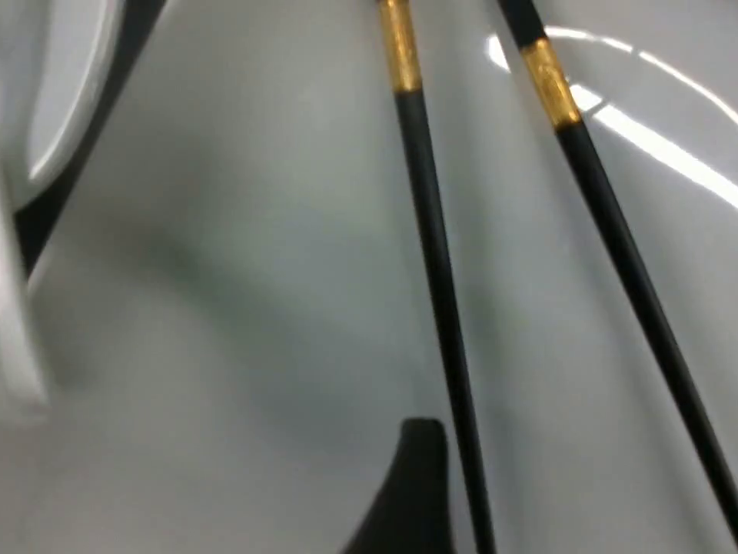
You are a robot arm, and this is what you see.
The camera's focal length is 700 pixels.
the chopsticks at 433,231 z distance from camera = 17.9 cm
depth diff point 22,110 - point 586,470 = -3.2 cm
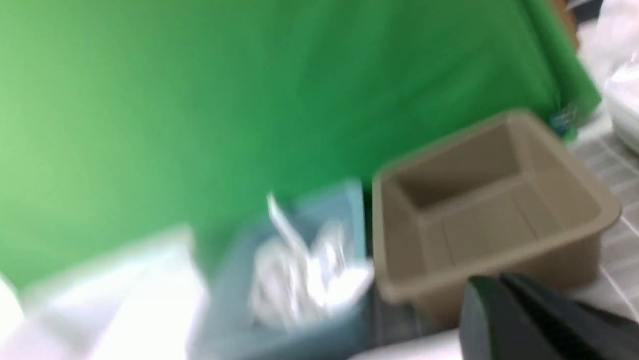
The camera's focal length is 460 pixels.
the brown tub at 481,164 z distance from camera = 64.2 cm
